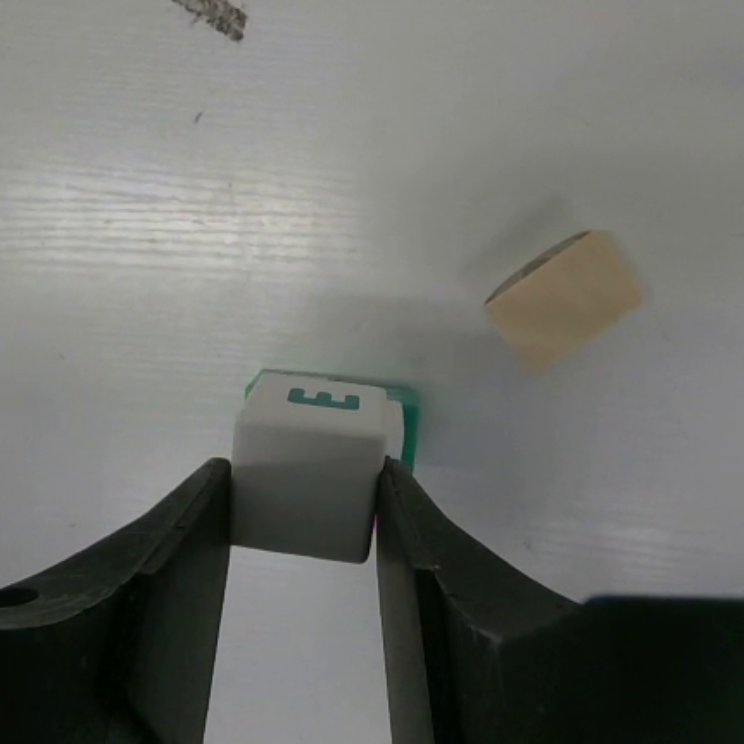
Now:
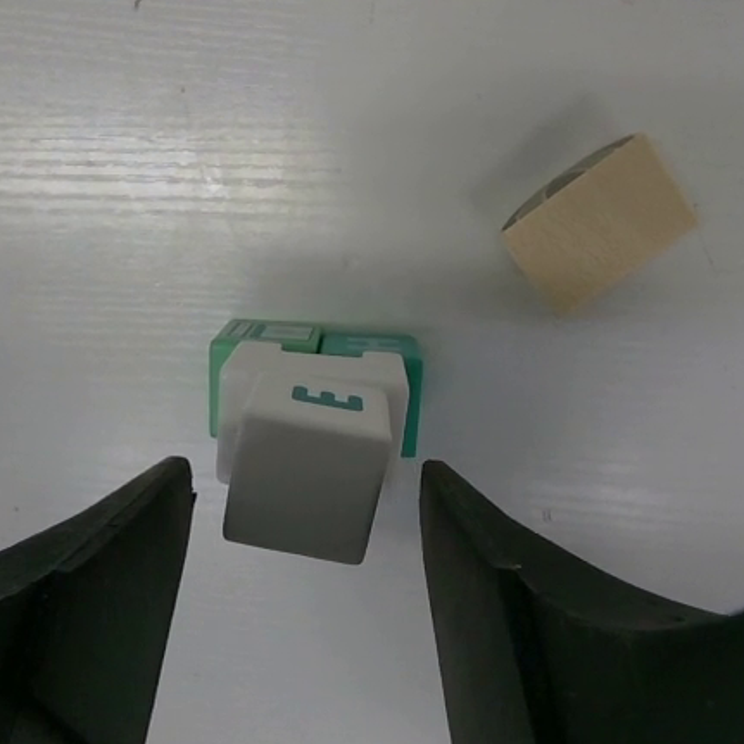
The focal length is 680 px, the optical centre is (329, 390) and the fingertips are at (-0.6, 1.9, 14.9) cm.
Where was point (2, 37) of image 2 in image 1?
[87, 141]
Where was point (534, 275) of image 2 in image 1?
[511, 340]
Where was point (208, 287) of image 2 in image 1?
[244, 342]
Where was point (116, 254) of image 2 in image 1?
[170, 314]
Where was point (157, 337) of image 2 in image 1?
[201, 383]
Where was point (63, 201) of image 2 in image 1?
[128, 270]
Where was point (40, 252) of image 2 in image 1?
[108, 311]
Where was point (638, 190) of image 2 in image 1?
[593, 275]
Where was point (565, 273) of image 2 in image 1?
[536, 340]
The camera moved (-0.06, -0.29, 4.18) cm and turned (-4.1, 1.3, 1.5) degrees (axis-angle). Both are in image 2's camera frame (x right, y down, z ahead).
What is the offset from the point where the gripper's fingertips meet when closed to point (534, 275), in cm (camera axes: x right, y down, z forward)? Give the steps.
In image 1: (511, 340)
Lens distortion: small
With the camera's turn undone = (511, 340) rotated by (4.1, -1.3, -1.5) degrees = (494, 287)
Disparity in x = 494 − 534 = -40 px
Pixels from centre = 494 − 329 = 165 px
Depth = (focal length × move right − pixels from centre × move ahead) ÷ disparity = (680 × (-0.06) − 165 × 4.18) ÷ (-40) = (-40.8 − 689.7) ÷ (-40) = -730.5 ÷ (-40) = 18.3 cm
Right of the camera = (x − centre x) × depth ÷ focal length = (534 − 329) × 18.3 ÷ 680 = 5.5 cm
Down from the camera = (y − centre y) × depth ÷ focal length = (275 − 390) × 18.3 ÷ 680 = -3.1 cm
From the fingertips = (right, down, depth) − fingertips = (5.5, -3.1, 18.3) − (-0.6, 1.9, 14.9) = (6.1, -5.0, 3.4) cm
Between the fingers? no
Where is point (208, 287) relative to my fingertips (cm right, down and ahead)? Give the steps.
In image 1: (244, 342)
Lens distortion: small
With the camera's turn undone = (244, 342) rotated by (4.1, -1.3, -1.5) degrees = (226, 295)
Disparity in x = 226 − 208 = 18 px
Pixels from centre = 226 − 329 = -103 px
Depth = (focal length × move right − pixels from centre × move ahead) ÷ disparity = (680 × (-0.06) − (-103) × 4.18) ÷ 18 = (-40.8 − (-430.54)) ÷ 18 = 389.74 ÷ 18 = 21.7 cm
Right of the camera = (x − centre x) × depth ÷ focal length = (208 − 329) × 21.7 ÷ 680 = -3.9 cm
Down from the camera = (y − centre y) × depth ÷ focal length = (287 − 390) × 21.7 ÷ 680 = -3.3 cm
From the fingertips = (right, down, depth) − fingertips = (-3.9, -3.3, 21.7) − (-0.6, 1.9, 14.9) = (-3.3, -5.2, 6.8) cm
Between the fingers? no
